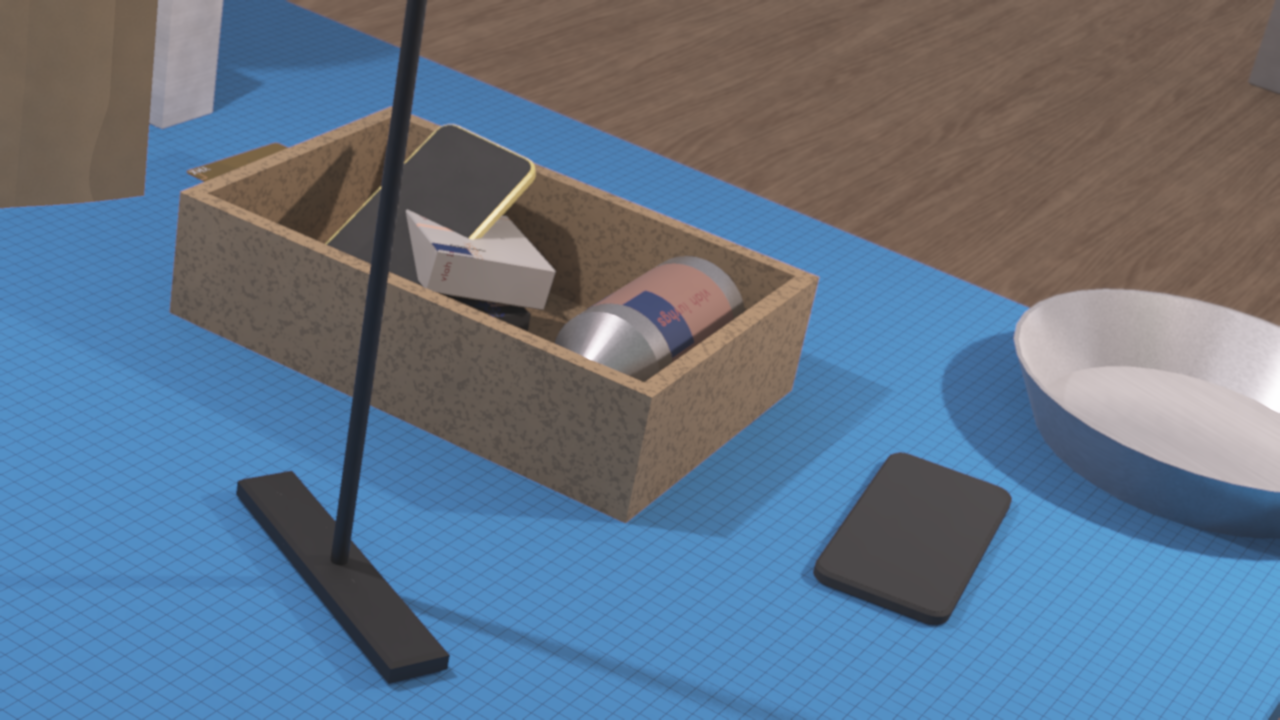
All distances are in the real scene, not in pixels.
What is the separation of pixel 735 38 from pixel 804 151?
49.1 centimetres

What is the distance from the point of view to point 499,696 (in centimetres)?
95.4

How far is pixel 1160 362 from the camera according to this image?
4.490 ft

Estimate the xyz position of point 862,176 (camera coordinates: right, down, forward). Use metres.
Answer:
(0.344, -0.284, 3.326)

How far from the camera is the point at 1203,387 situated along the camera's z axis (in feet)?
4.45

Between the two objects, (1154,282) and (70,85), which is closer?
(70,85)

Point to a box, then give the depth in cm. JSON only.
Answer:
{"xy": [480, 263], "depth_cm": 118.8}

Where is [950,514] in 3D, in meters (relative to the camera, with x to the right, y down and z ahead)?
(0.166, 0.083, 1.151)

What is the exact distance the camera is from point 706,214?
1466 mm

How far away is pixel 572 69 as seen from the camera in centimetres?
350.8

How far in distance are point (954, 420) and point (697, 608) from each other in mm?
285

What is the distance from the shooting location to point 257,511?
1035 mm

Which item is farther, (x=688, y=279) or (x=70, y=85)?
(x=688, y=279)

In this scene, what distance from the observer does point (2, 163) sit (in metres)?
0.80

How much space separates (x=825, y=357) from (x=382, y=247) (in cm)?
44.7

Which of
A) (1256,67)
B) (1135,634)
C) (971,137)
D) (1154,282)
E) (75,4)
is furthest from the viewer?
(1256,67)

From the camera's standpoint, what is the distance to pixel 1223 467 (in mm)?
1266

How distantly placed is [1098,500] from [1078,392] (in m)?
0.12
